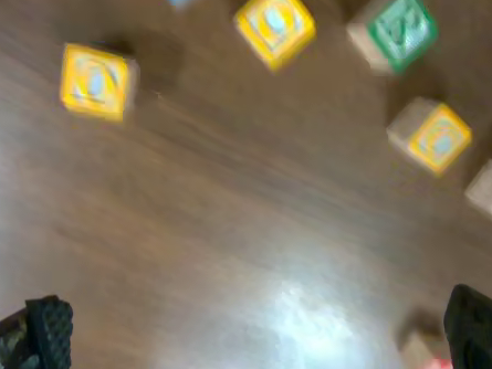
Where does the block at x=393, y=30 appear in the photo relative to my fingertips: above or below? above
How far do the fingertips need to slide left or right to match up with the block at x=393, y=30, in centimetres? 7.8 to the right
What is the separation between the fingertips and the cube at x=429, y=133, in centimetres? 17.3
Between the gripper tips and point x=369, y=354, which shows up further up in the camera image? the gripper tips
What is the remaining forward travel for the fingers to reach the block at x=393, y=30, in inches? 5.3
